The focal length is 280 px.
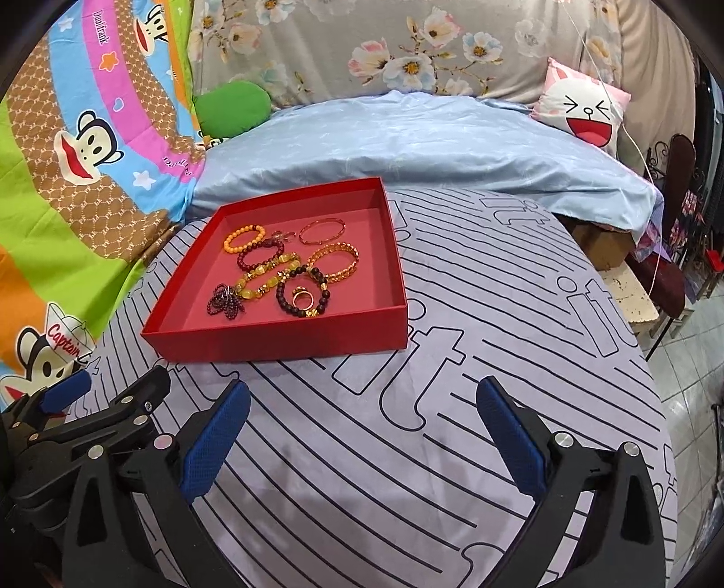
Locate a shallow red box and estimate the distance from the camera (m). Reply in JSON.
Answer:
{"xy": [275, 346], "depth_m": 0.208}

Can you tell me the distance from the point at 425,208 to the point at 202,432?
0.368 m

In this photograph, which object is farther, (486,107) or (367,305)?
(486,107)

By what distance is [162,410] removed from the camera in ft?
0.651

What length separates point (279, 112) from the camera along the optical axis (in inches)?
38.14

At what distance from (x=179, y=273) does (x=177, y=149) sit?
0.595 metres

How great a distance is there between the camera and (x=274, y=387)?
20.8cm

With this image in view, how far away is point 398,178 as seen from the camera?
473 mm

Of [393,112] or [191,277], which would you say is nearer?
[191,277]

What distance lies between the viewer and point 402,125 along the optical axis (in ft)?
2.010

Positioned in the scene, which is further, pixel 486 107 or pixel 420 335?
pixel 486 107

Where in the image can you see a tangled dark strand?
[226, 302]

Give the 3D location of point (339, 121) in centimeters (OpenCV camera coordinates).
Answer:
(-7.2, -54.7, 71.1)

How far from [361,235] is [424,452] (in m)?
0.252

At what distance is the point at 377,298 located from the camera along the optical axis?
258mm

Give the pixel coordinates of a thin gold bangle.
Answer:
[322,231]

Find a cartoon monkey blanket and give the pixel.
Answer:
(68, 158)

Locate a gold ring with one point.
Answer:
[301, 298]

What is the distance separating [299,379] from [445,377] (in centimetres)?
11.1

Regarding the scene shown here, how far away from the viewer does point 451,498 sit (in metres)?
0.139

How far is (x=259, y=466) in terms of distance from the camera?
167 millimetres

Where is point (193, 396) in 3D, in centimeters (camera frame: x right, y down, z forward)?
(-15.2, 8.2, 20.8)

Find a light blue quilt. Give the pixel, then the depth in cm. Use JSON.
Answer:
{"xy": [407, 135], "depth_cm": 54.3}
